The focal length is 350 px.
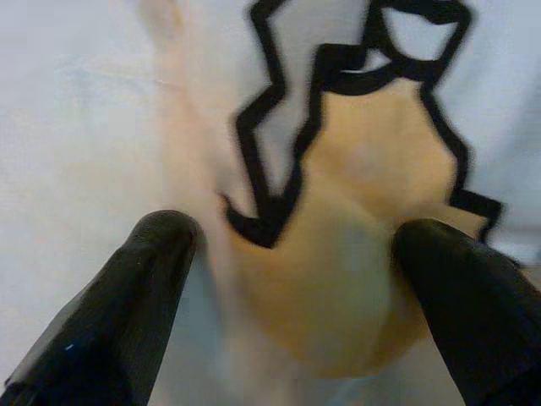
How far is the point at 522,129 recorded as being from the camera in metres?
0.102

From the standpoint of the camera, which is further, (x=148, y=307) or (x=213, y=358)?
(x=213, y=358)

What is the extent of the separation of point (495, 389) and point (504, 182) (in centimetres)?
6.4

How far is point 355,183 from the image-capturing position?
95 millimetres

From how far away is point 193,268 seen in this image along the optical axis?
10.0 centimetres

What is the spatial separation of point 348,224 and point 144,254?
5.2 cm

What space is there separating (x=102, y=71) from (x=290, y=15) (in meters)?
0.059

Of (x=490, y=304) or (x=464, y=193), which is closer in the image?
(x=490, y=304)

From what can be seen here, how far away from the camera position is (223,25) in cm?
8.9

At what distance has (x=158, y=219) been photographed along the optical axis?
0.286ft

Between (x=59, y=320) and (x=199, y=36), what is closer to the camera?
(x=59, y=320)

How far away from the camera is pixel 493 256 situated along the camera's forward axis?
7.1 centimetres

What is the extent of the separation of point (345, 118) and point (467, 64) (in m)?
0.041

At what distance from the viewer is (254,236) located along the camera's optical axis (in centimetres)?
9.6

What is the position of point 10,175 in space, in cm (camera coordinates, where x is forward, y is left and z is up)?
(10.4, 8.0, 0.9)

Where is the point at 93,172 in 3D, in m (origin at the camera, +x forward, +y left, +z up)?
(0.104, 0.055, 0.009)

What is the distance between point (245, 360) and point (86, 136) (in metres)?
0.082

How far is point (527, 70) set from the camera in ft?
0.328

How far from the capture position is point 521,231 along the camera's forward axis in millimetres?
105

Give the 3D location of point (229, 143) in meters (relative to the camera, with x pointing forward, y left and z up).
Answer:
(0.094, 0.012, 0.016)

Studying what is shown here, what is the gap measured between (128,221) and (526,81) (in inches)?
4.91
